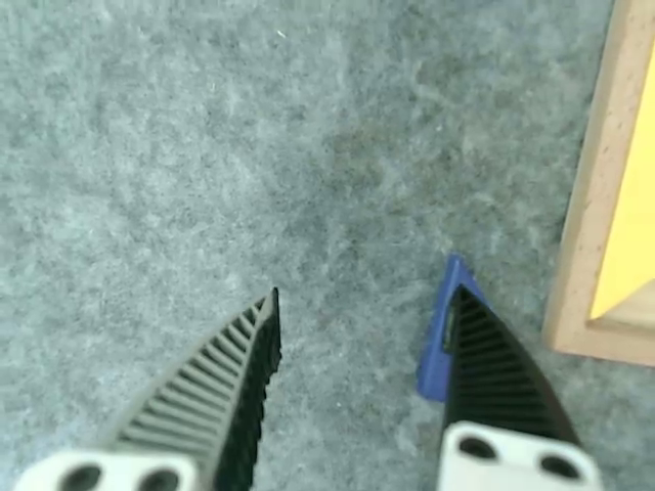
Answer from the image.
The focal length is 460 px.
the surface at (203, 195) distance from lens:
14.3 cm
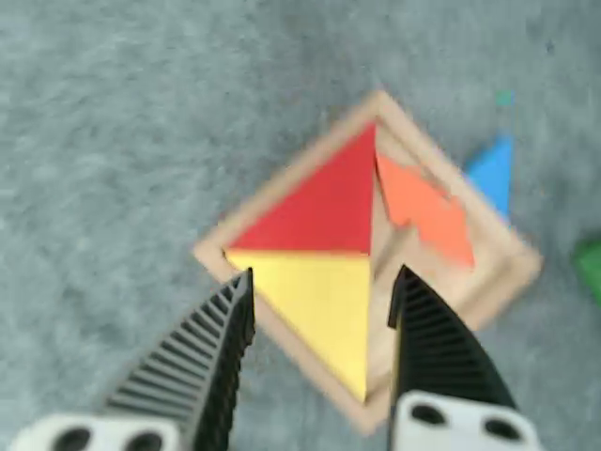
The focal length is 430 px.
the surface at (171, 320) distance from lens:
19.2 cm
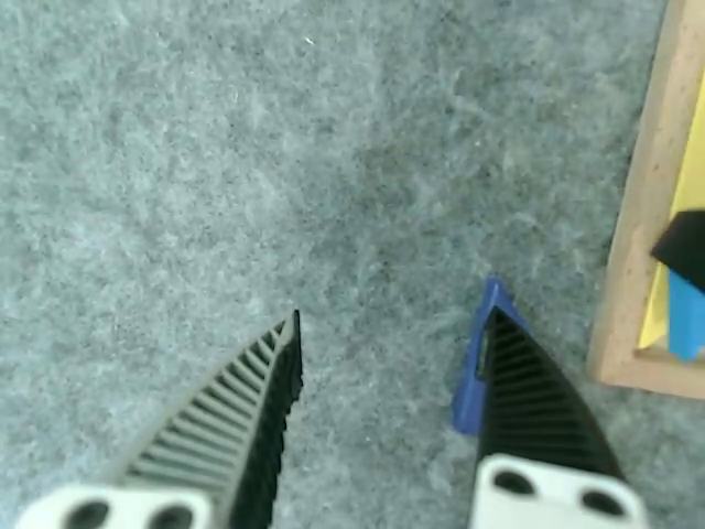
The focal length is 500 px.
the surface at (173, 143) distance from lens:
14.1 cm
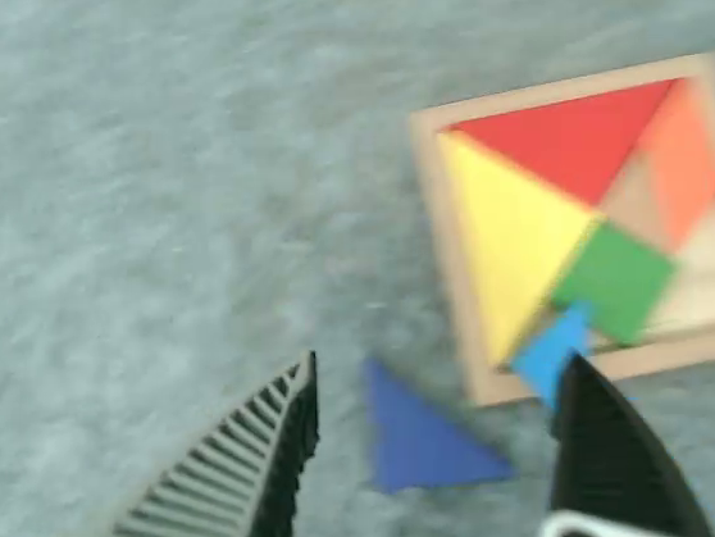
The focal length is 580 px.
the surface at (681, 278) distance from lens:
20.8 cm
